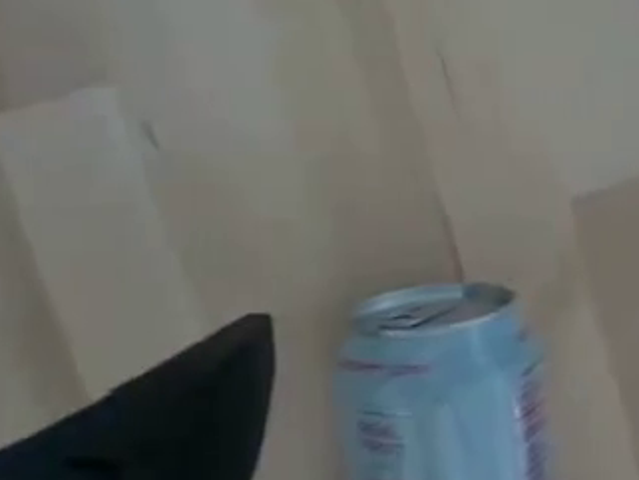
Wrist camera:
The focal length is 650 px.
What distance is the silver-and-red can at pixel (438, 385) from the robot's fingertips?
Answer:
Roughly 6.5 cm.
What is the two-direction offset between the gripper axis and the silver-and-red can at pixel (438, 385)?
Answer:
0.2 cm to the right; 4.3 cm down.
